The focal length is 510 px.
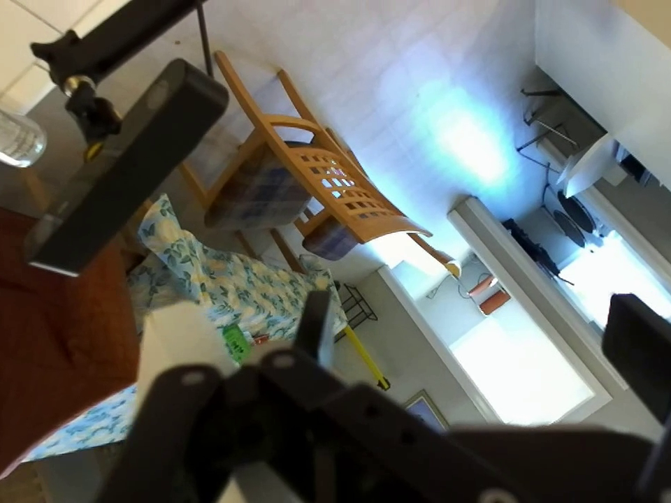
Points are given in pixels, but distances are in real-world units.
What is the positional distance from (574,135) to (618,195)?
90.6 centimetres

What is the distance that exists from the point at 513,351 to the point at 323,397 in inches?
212.03

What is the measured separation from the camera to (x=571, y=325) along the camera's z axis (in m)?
4.571

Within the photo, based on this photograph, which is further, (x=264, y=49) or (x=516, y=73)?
(x=516, y=73)

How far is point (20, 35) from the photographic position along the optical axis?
0.586 metres

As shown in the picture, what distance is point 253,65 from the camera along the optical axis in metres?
2.198

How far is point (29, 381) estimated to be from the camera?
5.210ft

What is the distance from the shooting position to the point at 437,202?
453.9 centimetres

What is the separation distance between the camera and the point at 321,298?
0.153m

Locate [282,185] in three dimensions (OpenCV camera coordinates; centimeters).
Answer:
(-20.7, -26.4, 206.3)

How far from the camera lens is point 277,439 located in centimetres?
11.5

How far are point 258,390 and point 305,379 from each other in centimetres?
1.1

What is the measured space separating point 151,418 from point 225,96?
27.3 centimetres

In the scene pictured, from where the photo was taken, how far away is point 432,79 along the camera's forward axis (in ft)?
9.876

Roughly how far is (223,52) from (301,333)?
84.19 inches

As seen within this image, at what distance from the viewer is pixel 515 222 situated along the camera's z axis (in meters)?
6.246

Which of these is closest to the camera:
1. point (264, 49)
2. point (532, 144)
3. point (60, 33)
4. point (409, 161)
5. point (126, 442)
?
point (126, 442)

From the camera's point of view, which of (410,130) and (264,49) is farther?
(410,130)

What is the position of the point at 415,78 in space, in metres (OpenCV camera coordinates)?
(0.463, -0.997, 2.917)

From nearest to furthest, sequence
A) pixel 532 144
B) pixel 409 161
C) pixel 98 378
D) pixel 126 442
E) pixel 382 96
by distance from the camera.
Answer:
pixel 126 442 → pixel 98 378 → pixel 382 96 → pixel 409 161 → pixel 532 144

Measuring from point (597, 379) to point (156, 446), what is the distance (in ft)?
16.626

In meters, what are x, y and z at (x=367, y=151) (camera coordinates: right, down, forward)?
(0.205, -0.633, 3.241)

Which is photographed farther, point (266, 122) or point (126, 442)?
point (266, 122)
